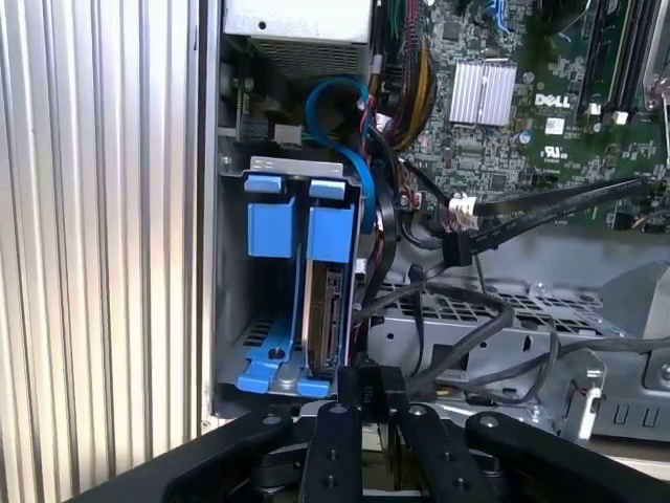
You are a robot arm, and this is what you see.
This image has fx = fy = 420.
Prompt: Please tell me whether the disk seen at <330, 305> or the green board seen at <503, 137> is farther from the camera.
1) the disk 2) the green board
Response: 2)

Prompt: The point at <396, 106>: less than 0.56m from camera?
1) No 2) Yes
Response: 2)

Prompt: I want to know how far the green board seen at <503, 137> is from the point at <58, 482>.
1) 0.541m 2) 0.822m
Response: 1)

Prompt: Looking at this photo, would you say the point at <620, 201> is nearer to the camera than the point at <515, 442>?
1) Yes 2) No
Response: 2)

